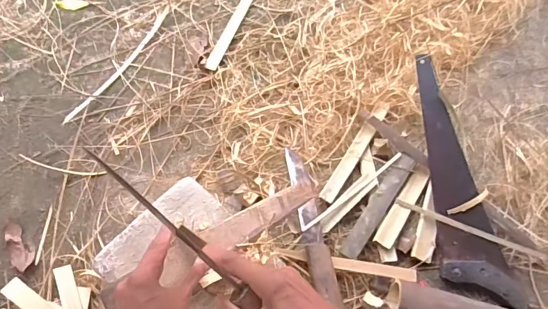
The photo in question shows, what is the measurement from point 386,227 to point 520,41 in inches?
20.08

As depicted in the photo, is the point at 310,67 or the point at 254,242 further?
the point at 310,67

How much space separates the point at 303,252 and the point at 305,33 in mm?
439

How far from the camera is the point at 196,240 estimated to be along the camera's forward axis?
1.141 ft

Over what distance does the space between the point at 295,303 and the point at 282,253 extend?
33.9 cm

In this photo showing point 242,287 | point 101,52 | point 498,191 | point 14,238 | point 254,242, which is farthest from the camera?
point 101,52

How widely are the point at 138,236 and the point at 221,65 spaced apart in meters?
0.390

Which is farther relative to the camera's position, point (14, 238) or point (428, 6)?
point (428, 6)

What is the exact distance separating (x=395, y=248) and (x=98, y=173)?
52.7cm

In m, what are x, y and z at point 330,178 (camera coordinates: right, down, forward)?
(0.094, 0.042, 0.736)

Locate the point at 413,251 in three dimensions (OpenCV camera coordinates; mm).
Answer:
(218, 156, 691)

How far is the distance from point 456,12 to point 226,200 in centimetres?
59.2

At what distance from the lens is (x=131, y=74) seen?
814 mm

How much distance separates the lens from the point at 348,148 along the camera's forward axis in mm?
764

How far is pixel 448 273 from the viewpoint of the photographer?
0.681m

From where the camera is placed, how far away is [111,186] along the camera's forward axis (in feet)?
2.323

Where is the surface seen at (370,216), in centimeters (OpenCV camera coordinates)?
(15.3, 10.2, 69.9)

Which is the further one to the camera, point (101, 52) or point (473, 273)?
point (101, 52)

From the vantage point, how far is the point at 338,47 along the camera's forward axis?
0.830 meters

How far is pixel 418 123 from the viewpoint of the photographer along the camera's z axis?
0.794m

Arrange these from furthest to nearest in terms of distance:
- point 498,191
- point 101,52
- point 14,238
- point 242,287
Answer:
point 101,52 > point 498,191 > point 14,238 > point 242,287

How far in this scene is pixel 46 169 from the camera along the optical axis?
0.708 meters

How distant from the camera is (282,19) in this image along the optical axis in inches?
35.11
